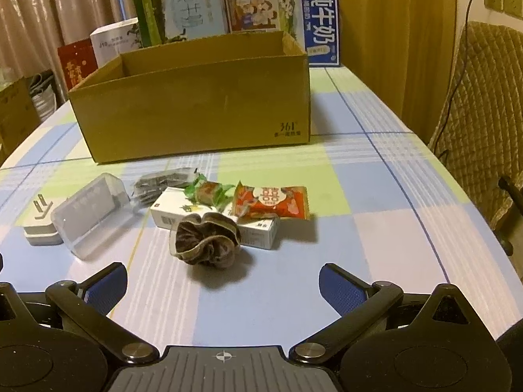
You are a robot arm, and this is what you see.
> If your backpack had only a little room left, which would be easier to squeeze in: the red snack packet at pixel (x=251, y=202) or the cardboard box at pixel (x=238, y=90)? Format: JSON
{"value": "the red snack packet"}
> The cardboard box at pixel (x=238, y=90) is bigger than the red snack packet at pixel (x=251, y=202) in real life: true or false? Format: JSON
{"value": "true"}
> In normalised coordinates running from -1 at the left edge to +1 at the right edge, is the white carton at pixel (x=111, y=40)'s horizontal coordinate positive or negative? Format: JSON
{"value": "negative"}
